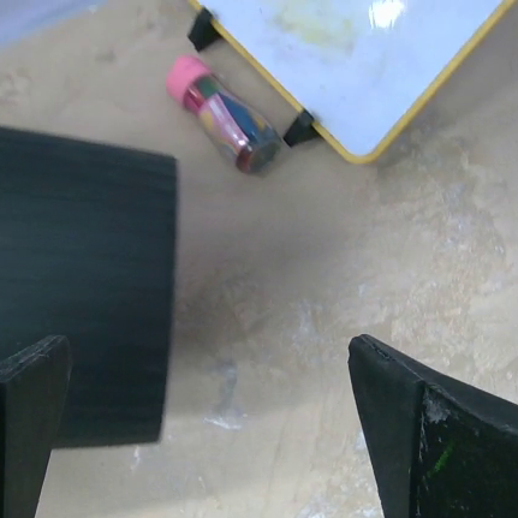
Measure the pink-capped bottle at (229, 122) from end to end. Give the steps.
True span ≈ 12.7 cm
Edges: (173, 66), (270, 163)
Apparent span = sqrt((270 - 173)^2 + (163 - 66)^2) = 137 px
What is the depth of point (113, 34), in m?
0.50
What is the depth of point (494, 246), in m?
0.36
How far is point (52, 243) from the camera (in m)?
0.22
